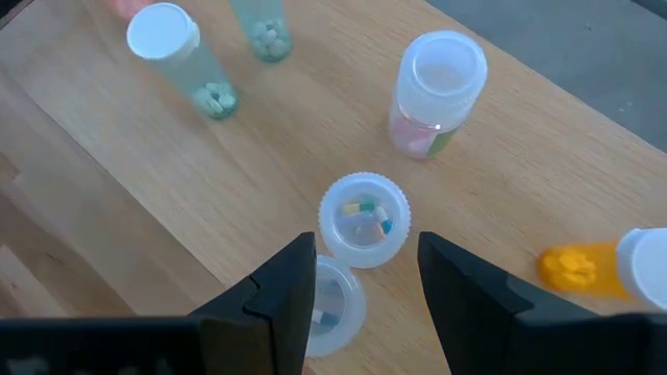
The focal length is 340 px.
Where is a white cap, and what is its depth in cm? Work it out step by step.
Pixel: (642, 245)
Opposite edges: (641, 229), (641, 300)
Apparent size = 300 - 229 = 71 px
Actual size ≈ 2.2 cm
Distance = focal length * actual size / apparent size = 340 * 2.2 / 71 = 10.5 cm
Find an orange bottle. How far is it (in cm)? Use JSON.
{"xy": [573, 267], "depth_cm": 14.9}
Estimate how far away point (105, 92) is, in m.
0.20
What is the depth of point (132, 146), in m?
0.19
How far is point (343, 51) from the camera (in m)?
0.19
